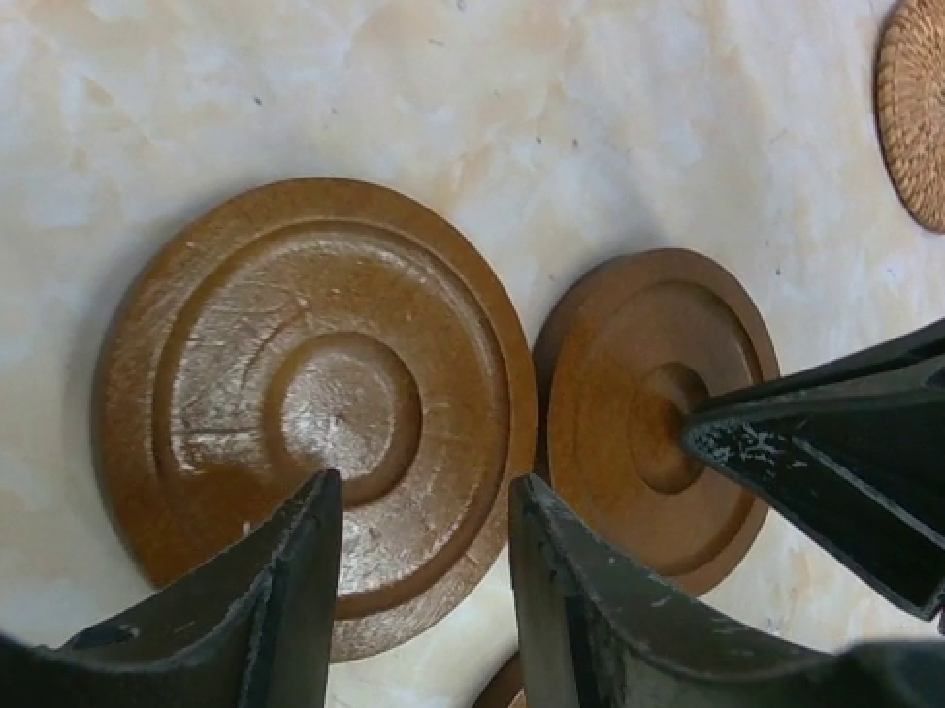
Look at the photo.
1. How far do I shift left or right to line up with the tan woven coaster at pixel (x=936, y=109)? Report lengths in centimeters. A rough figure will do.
About 23 cm to the right, I think.
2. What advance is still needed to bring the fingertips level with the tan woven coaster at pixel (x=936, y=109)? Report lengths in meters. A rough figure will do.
Still 0.23 m.
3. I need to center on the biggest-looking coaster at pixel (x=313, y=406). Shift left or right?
Going by the photo, left.
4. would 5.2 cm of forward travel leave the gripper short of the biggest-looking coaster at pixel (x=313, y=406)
No
